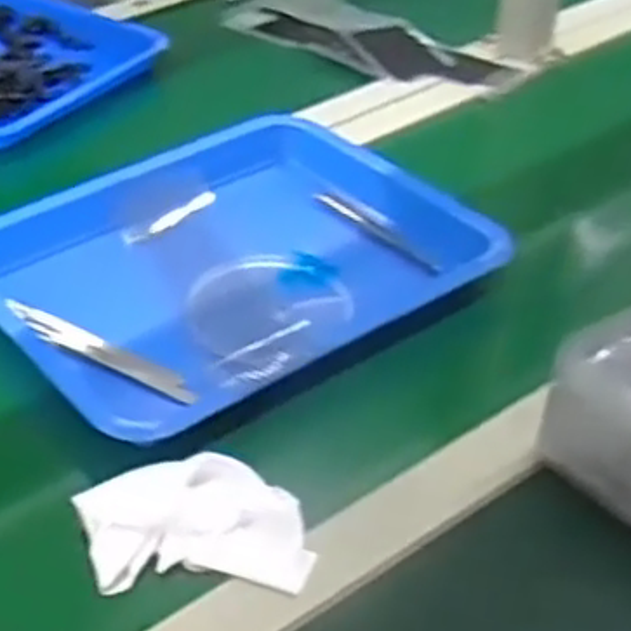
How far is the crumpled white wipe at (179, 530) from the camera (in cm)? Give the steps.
Opposite edges: (80, 521), (304, 519)
True size ≈ 11.8 cm
Size in pixels = √((304 − 80)² + (521 − 519)²) = 224 px
Focal length ≈ 1050 px
Distance from the camera = focal length × true size / size in pixels = 1050 × 11.8 / 224 = 55.3 cm
